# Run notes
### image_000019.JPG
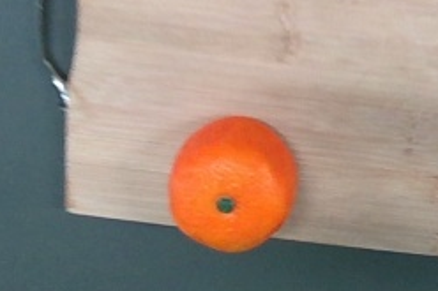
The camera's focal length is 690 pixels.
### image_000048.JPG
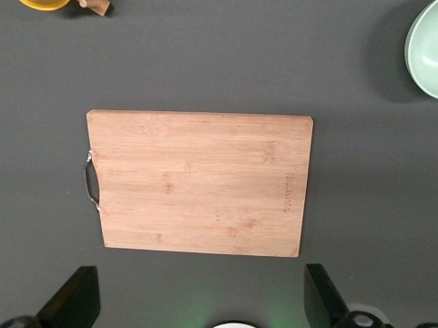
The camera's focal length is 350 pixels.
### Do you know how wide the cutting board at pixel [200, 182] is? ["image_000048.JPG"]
About 32.8 cm.

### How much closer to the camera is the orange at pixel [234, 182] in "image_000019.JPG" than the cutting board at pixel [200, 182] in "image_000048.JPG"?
20.0 cm.

